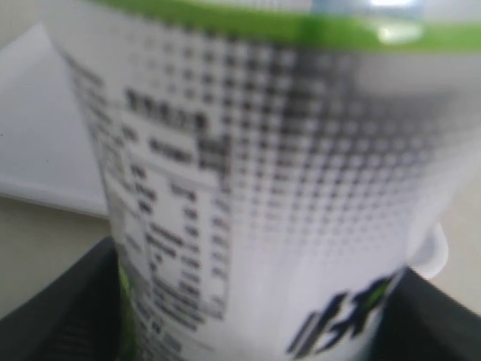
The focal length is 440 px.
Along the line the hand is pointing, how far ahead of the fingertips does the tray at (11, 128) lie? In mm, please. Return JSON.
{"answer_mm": 131}
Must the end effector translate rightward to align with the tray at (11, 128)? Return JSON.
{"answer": false}
